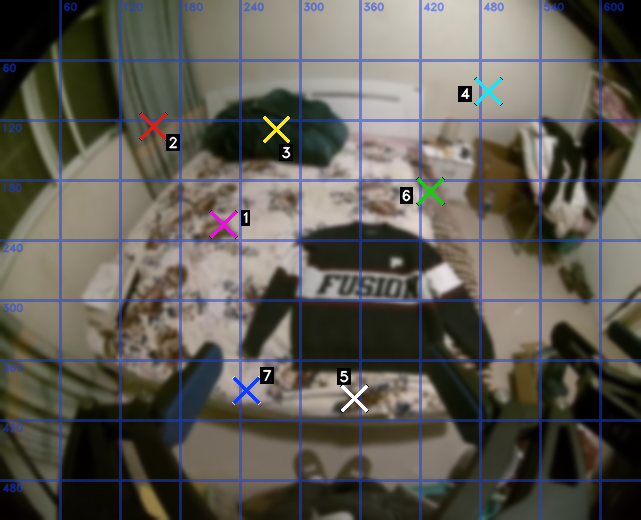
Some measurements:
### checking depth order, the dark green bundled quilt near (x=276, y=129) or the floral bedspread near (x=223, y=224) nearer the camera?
The floral bedspread

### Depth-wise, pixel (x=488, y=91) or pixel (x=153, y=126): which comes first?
Pixel (x=153, y=126)

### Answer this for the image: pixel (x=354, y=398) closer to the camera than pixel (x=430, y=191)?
Yep

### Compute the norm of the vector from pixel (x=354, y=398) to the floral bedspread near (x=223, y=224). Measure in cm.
Roughly 90.3 cm

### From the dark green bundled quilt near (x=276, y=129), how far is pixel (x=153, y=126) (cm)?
Roughly 83.0 cm

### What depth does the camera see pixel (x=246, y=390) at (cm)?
Roughly 68.4 cm

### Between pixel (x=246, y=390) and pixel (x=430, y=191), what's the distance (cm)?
Roughly 128.5 cm

